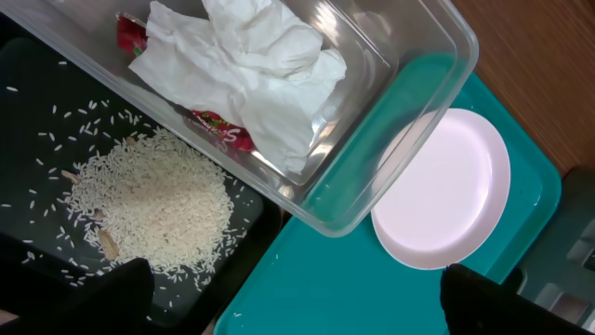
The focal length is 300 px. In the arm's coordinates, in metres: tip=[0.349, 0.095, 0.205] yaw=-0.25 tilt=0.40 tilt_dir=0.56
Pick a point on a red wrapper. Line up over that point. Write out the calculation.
Red wrapper: at (218, 126)
Where the gripper would land: (248, 187)
Gap right in the image ≈ -0.016 m
Gap up in the image ≈ 0.040 m
Image right, in the arm's axes = (cos(yaw), sin(yaw)) = (cos(-0.25), sin(-0.25)) = (0.969, -0.247)
Image up, in the arm's axes = (-sin(yaw), cos(yaw)) = (0.247, 0.969)
Move = gap right × image right + gap up × image up = -0.016 × (0.969, -0.247) + 0.040 × (0.247, 0.969) = (-0.006, 0.043) m
Goal = tip + move = (0.349, 0.095) + (-0.006, 0.043) = (0.343, 0.138) m
Distance to move = √((-0.006)² + 0.043²) = 0.043 m
Already lined up (within 0.02 m)? 0.043 ≥ 0.02, so no
